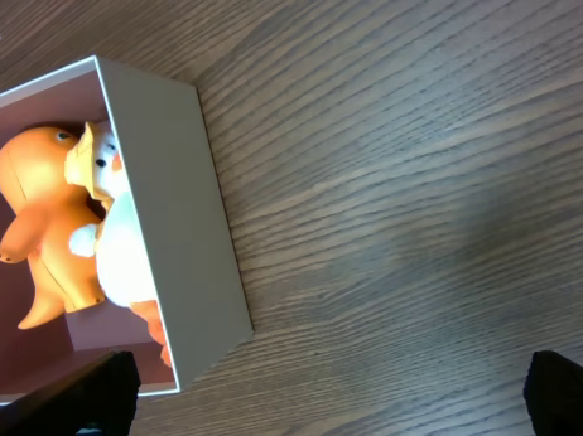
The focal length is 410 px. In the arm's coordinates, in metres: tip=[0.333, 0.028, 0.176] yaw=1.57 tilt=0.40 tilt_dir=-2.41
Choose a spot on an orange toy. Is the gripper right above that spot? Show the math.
Orange toy: at (47, 202)
Going straight down, the gripper lands at: (403, 242)
Offset right in the image: about -0.245 m
Offset up in the image: about 0.024 m
Image right, in the arm's axes = (cos(yaw), sin(yaw)) = (cos(1.57), sin(1.57)) = (0.001, 1.000)
Image up, in the arm's axes = (-sin(yaw), cos(yaw)) = (-1.000, 0.001)
Move = offset right * image right + offset up * image up = -0.245 * (0.001, 1.000) + 0.024 * (-1.000, 0.001) = (-0.024, -0.245) m
Goal = tip + move = (0.333, 0.028) + (-0.024, -0.245) = (0.309, -0.217) m
Length of the move = sqrt((-0.024)^2 + (-0.245)^2) = 0.246 m
Lined up (within 0.02 m)? 0.246 >= 0.02, so no
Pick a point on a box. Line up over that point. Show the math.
Box: at (8, 359)
Going straight down, the gripper lands at: (403, 242)
Offset right in the image: about -0.285 m
Offset up in the image: about -0.096 m
Image right, in the arm's axes = (cos(yaw), sin(yaw)) = (cos(1.57), sin(1.57)) = (0.001, 1.000)
Image up, in the arm's axes = (-sin(yaw), cos(yaw)) = (-1.000, 0.001)
Move = offset right * image right + offset up * image up = -0.285 * (0.001, 1.000) + (-0.096) * (-1.000, 0.001) = (0.096, -0.285) m
Goal = tip + move = (0.333, 0.028) + (0.096, -0.285) = (0.429, -0.257) m
Length of the move = sqrt(0.096^2 + (-0.285)^2) = 0.301 m
Lined up before moving (within 0.02 m)? 0.301 >= 0.02, so no
